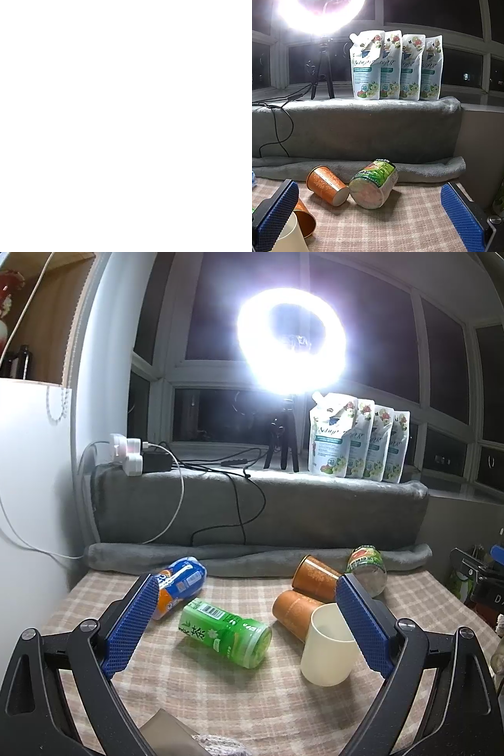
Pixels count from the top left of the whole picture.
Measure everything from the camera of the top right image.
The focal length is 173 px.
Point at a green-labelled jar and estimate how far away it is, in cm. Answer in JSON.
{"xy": [374, 187], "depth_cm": 31.6}
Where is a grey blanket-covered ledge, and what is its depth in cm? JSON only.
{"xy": [339, 124], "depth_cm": 42.9}
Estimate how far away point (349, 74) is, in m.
1.152
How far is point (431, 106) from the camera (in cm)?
42.4
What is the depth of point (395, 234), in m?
0.278
